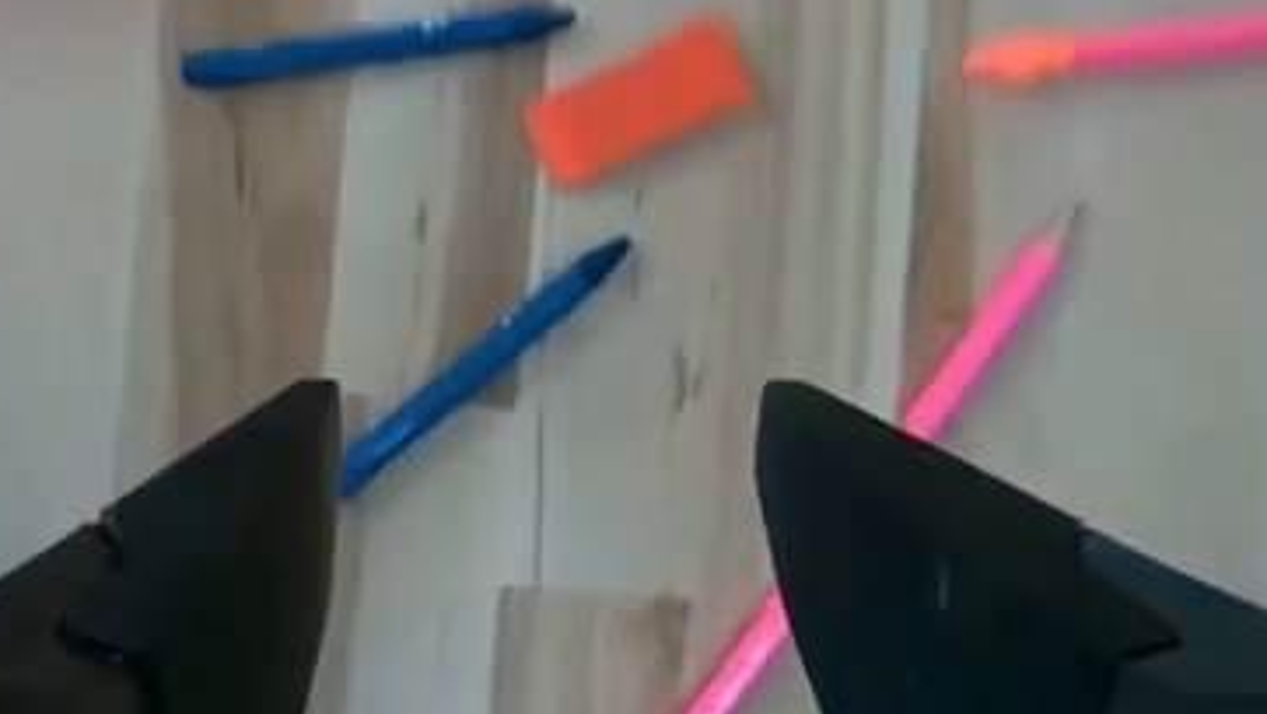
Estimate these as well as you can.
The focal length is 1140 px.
* **gripper opening for the orange eraser:** 2.2 centimeters
* **the pink pencil depth from viewpoint:** 26.3 centimeters
* **true length of the orange eraser:** 5.3 centimeters
* **the orange eraser depth estimate:** 26.0 centimeters
* **dist the orange eraser seen at (642, 99) to the pink pencil seen at (971, 369):** 9.9 centimeters
* **the blue pen camera depth:** 25.6 centimeters
